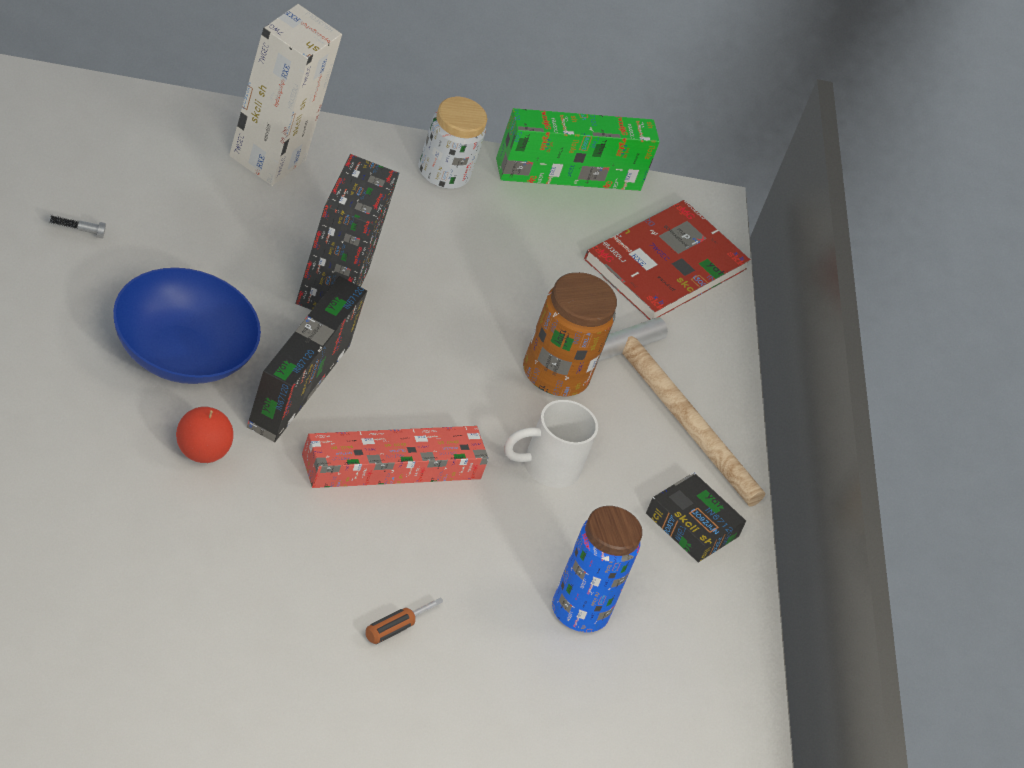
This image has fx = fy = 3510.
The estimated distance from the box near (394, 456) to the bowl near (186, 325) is 30 centimeters.
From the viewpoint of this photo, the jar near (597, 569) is 377 centimeters away.
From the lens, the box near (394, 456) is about 391 centimeters away.
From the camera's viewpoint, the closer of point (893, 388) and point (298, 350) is point (298, 350).
